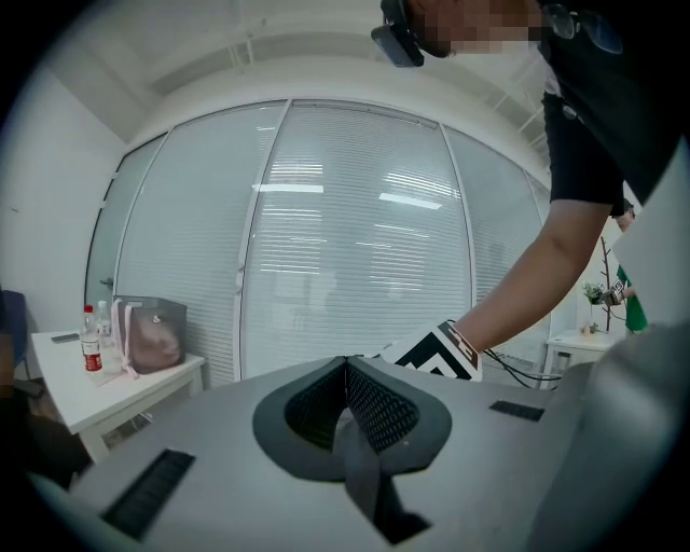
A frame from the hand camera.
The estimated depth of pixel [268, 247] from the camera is sixty-four centimetres.
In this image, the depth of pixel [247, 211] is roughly sixty-three centimetres.
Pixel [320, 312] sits sixty-three centimetres from the camera.
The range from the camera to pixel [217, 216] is sixty-one centimetres.
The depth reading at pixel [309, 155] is seventy centimetres.
